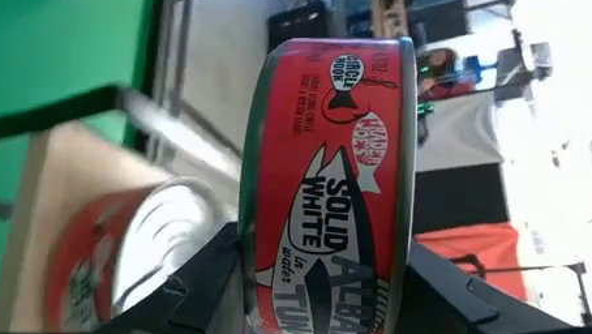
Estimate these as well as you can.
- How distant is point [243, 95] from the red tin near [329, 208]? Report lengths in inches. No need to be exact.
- approximately 105 inches
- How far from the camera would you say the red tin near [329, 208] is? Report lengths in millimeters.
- approximately 80 millimeters
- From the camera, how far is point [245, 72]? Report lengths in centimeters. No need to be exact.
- approximately 278 centimeters
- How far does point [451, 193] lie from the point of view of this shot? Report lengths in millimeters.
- approximately 4888 millimeters
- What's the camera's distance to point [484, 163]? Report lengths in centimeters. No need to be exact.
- approximately 482 centimeters
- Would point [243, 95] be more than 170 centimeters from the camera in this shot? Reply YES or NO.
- YES
